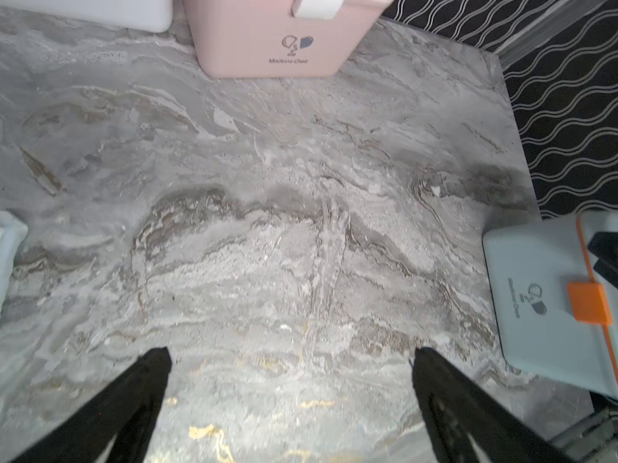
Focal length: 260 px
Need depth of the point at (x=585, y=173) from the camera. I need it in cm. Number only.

54.5

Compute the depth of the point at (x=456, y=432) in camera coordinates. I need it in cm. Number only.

8.7

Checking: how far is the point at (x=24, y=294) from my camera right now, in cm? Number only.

21.0

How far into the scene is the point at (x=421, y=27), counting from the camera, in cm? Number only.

54.6

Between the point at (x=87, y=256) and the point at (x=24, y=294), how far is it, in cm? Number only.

5.1

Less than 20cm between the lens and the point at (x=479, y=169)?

No.

